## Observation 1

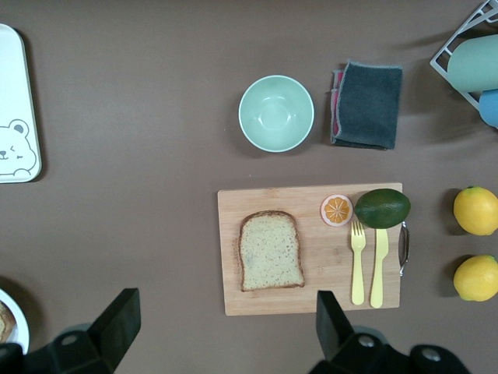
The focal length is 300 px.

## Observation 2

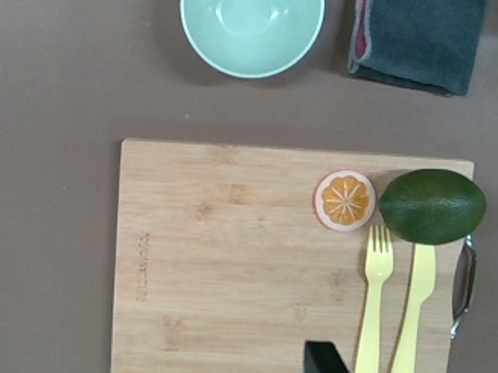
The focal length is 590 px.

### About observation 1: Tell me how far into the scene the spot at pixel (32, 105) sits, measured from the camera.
~53.2 cm

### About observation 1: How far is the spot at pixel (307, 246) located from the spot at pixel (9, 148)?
~56.6 cm

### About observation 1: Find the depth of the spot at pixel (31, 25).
~51.5 cm

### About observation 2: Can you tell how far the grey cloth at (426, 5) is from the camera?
~53.6 cm

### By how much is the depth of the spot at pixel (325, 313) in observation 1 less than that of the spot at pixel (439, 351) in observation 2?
48.3 cm

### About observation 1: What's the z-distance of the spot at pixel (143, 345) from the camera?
~58.9 cm

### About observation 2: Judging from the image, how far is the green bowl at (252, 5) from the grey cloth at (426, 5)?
~15.6 cm

